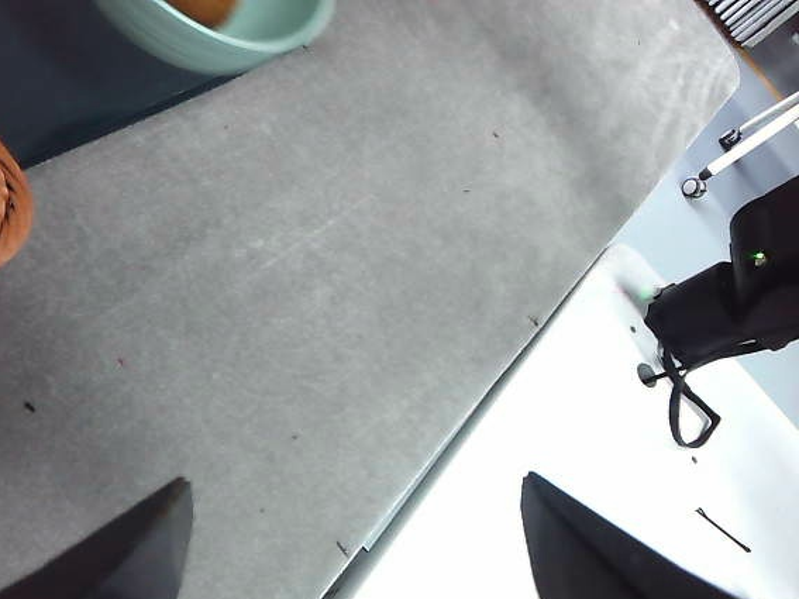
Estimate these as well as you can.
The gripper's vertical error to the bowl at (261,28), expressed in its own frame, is 11.3cm up.
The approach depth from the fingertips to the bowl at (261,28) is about 34.5cm.
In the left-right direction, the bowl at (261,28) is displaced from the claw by 6.3cm to the left.
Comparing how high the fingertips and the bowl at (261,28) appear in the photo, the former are lower.
